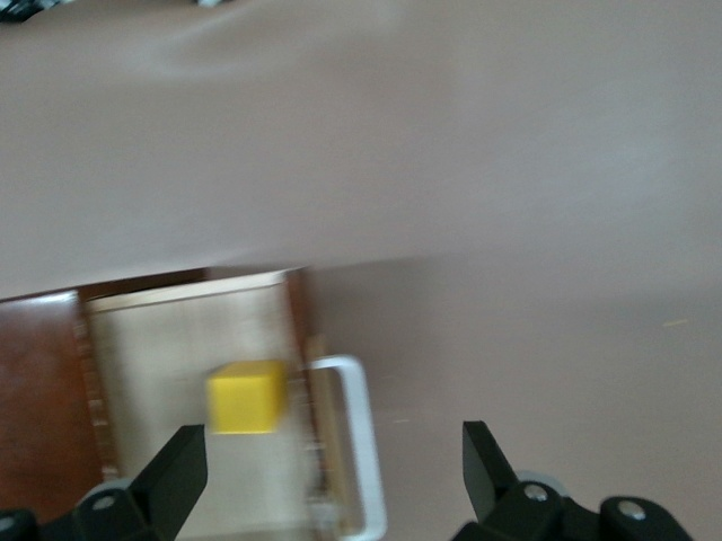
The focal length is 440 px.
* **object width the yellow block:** 68 millimeters
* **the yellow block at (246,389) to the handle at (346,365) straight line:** 87 millimeters
